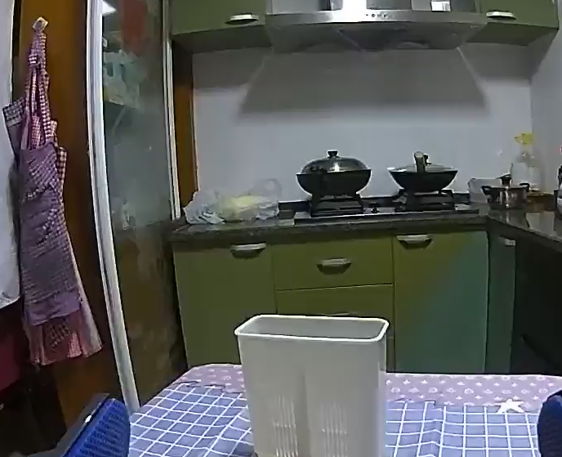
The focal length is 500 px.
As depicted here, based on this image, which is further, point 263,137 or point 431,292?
point 263,137

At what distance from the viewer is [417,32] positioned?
2078mm

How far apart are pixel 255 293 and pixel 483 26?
1506 mm

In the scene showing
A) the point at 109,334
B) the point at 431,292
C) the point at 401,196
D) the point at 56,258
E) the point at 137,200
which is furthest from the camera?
the point at 401,196

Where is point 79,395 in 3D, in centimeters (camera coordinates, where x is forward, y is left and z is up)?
(156.4, 70.1, -55.6)

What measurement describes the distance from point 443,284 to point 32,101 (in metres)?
1.670

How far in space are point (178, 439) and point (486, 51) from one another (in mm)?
2461

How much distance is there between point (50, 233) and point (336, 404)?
47.06 inches

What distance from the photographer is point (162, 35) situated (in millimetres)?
2091

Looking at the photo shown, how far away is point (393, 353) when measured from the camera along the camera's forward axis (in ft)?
6.682

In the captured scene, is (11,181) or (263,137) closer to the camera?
(11,181)

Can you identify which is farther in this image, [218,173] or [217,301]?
[218,173]

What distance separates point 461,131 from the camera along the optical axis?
2423 mm

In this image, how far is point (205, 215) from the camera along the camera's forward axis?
7.326 ft

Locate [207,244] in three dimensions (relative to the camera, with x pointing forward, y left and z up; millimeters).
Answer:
(2017, 295, -64)

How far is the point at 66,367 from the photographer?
155.1cm

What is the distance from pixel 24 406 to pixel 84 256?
64.6cm

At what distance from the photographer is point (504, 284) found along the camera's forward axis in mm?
1765

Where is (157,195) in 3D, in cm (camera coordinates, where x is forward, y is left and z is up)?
(200.2, 50.3, 13.5)

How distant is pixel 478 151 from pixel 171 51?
1583 mm

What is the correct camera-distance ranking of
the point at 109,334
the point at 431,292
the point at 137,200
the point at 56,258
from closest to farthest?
the point at 56,258
the point at 109,334
the point at 137,200
the point at 431,292

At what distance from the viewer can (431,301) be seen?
198.7 cm

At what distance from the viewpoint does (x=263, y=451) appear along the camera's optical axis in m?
0.507
